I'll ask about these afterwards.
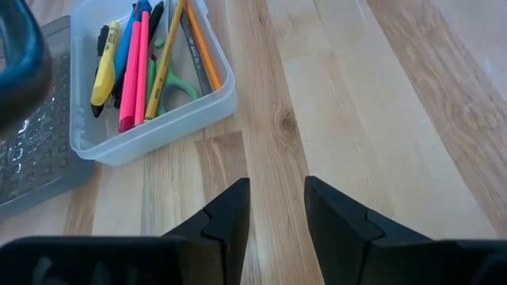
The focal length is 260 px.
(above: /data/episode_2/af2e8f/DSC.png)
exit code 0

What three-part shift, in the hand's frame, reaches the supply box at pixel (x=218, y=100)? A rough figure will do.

left 4 cm, up 2 cm and forward 9 cm

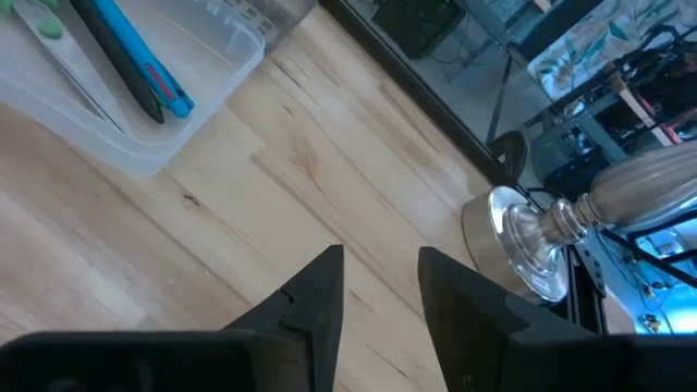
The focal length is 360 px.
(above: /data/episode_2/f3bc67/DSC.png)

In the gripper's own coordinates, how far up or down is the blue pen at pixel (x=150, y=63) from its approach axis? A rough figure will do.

up 6 cm

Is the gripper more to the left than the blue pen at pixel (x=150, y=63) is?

no

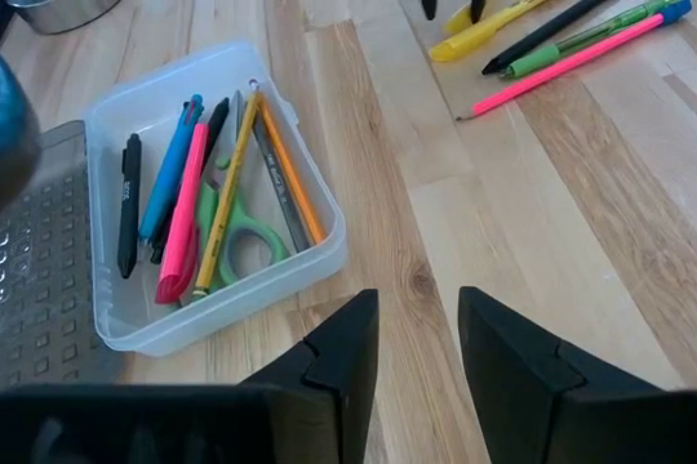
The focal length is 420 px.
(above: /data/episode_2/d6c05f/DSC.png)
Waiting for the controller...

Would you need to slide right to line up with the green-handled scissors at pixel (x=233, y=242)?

no

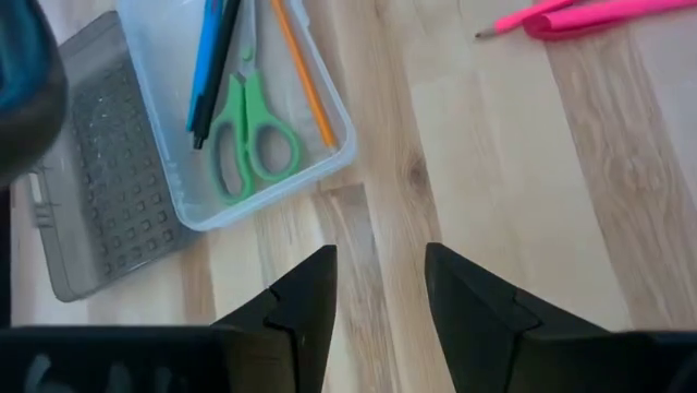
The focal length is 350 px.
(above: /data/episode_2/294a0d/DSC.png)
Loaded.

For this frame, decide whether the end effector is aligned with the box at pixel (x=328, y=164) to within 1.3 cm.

no

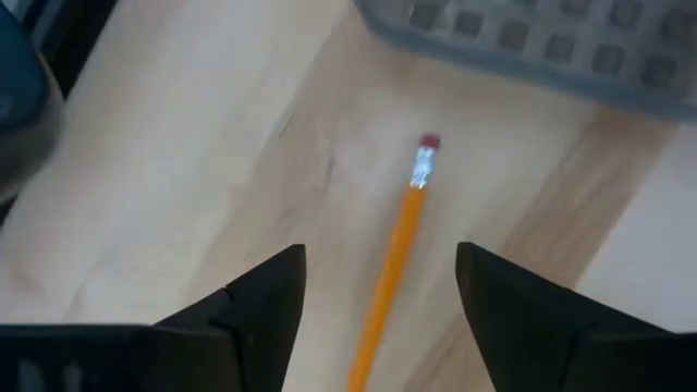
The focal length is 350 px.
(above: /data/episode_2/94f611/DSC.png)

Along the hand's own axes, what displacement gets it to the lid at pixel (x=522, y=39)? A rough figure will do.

right 5 cm, up 7 cm and forward 5 cm

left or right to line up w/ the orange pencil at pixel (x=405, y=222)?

right

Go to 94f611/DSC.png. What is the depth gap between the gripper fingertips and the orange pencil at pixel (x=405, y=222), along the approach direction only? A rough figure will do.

3 cm

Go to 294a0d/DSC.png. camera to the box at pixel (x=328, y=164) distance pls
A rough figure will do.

22 cm

